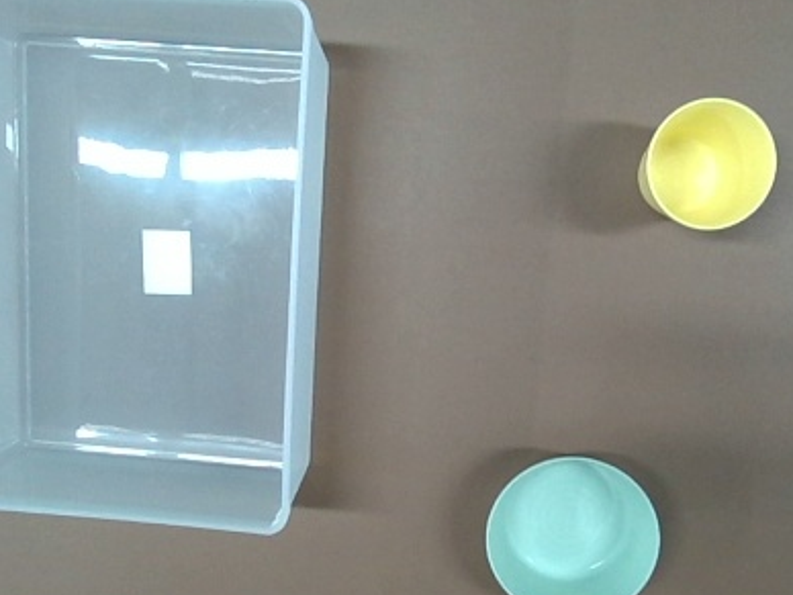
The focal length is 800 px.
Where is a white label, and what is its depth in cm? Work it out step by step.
Location: (164, 262)
Opposite edges: (166, 232), (166, 293)
Span in pixels = 293 - 232 = 61 px
Physical span ≈ 4.4 cm
Distance from the camera = focal length × physical span / span in pixels = 800 × 4.4 / 61 = 57.7 cm
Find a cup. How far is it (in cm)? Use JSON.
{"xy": [710, 156], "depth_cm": 54.2}
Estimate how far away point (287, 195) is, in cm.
56.1
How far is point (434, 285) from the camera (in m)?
0.568
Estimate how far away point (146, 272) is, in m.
0.573
